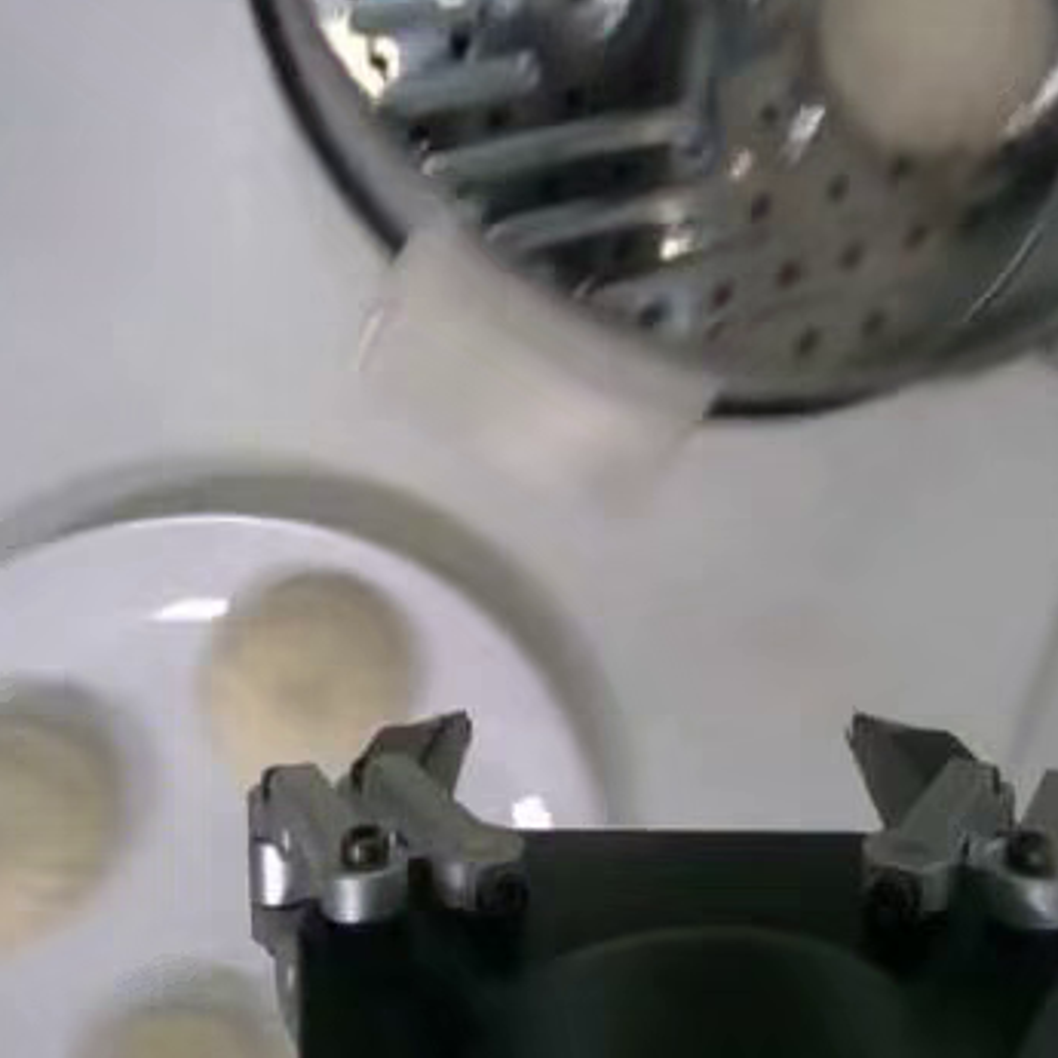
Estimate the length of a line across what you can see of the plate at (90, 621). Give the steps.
Physical size ≈ 18.6 cm
Edges: (145, 523), (172, 995)
Size in pixels = √((172 - 145)² + (995 - 523)²) = 473 px
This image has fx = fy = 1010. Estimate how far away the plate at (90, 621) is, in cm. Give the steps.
Depth = focal length · physical size / size in pixels = 1010 · 18.6 / 473 = 39.7 cm
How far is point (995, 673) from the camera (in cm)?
49.1
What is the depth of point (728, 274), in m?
0.315
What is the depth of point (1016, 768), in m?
0.493
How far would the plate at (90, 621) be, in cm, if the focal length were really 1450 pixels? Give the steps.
Depth = focal length · physical size / size in pixels = 1450 · 18.6 / 473 = 57.0 cm
